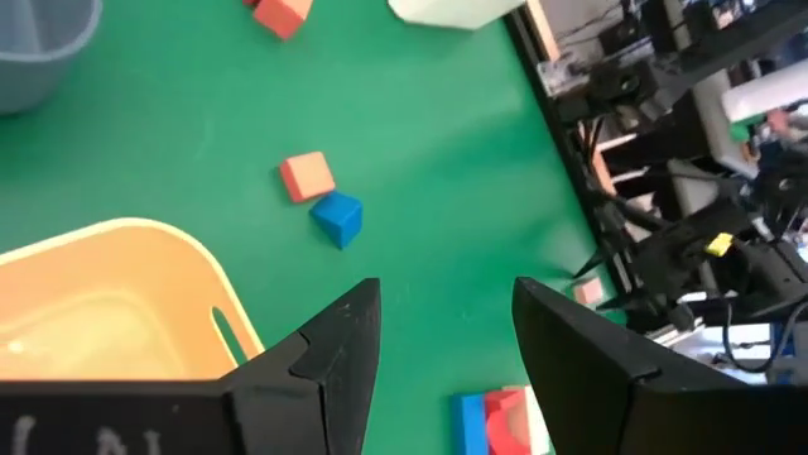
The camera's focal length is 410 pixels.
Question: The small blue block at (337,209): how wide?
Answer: 3.7 cm

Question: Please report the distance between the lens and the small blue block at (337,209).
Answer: 30.7 cm

